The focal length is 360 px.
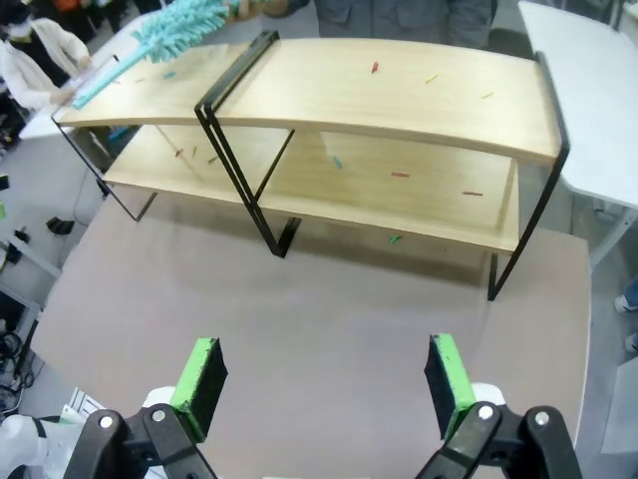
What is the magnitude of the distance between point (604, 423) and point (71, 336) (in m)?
1.762

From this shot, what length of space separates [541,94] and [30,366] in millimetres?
2181

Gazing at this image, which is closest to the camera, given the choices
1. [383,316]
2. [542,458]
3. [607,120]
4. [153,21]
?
[542,458]

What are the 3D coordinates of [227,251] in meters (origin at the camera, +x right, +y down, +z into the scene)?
(-0.194, 0.011, 0.712)

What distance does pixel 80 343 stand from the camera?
2.120 ft

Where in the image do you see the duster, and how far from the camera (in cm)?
[169,30], 40.2 cm

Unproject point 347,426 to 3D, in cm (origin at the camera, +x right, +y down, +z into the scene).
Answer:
(3.6, 27.3, 50.3)

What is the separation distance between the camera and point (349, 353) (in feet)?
1.857

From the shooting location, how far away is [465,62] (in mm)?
392

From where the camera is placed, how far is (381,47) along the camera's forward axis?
0.432 meters

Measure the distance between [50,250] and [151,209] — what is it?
1.367 meters

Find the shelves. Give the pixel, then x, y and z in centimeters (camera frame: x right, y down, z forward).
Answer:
(399, 90), at (8.4, -17.3, 37.2)

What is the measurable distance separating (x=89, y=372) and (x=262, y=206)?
0.509m

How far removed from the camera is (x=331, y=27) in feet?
2.376

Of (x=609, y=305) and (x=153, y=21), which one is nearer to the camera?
(x=153, y=21)

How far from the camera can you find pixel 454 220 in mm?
481

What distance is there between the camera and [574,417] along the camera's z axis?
1.415 ft

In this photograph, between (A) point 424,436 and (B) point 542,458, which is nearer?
(B) point 542,458

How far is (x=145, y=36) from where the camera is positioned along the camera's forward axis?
0.409 metres
